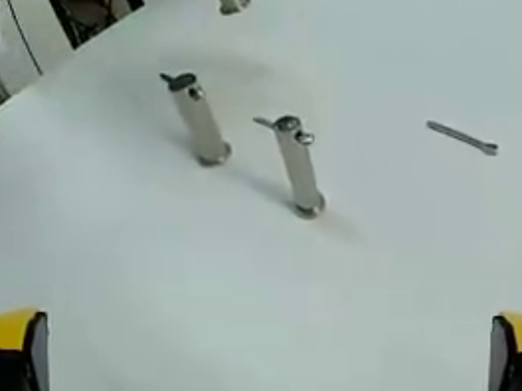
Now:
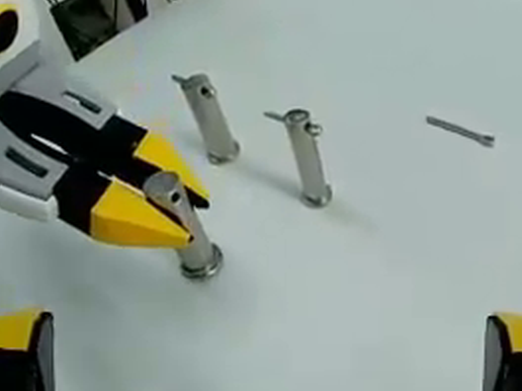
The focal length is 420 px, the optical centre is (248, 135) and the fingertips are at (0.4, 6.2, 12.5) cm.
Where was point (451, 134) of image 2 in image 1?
[452, 140]
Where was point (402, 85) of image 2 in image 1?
[403, 83]
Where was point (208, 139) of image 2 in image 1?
[197, 141]
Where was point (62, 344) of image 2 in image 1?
[53, 347]
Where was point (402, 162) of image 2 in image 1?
[399, 170]
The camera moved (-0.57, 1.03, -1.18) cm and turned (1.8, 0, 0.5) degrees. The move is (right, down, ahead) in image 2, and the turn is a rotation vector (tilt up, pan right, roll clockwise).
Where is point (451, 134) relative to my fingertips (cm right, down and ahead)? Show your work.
Match in image 1: (452, 140)
Lens distortion: large, but it mostly cancels out here
Corrected for the turn = (452, 140) rotated by (-1.8, 0, -0.5) degrees = (452, 151)
Disparity in y = 151 − 134 = 17 px
Pixels from centre = 151 − 135 = 16 px
Depth = (focal length × move down − pixels from centre × move ahead) / disparity = (420 × 1.03 − 16 × (-1.18)) / 17 = (432.6 − (-18.88)) / 17 = 451.48 / 17 = 26.6 cm
Right of the camera ≈ 14.1 cm
Down from the camera ≈ -0.1 cm
From the fingertips = (right, down, depth) − fingertips = (14.1, -0.1, 26.6) − (0.4, 6.2, 12.5) = (13.7, -6.3, 14.1) cm
Between the fingers? no
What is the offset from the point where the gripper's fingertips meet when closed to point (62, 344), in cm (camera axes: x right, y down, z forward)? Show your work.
Match in image 1: (53, 347)
Lens distortion: too large to triangulate
Depth by eye ≈ 21.2 cm
Right of the camera ≈ -11.2 cm
Down from the camera ≈ 12.6 cm
From the fingertips = (right, down, depth) − fingertips = (-11.2, 12.6, 21.2) − (0.4, 6.2, 12.5) = (-11.6, 6.4, 8.7) cm
Between the fingers? no
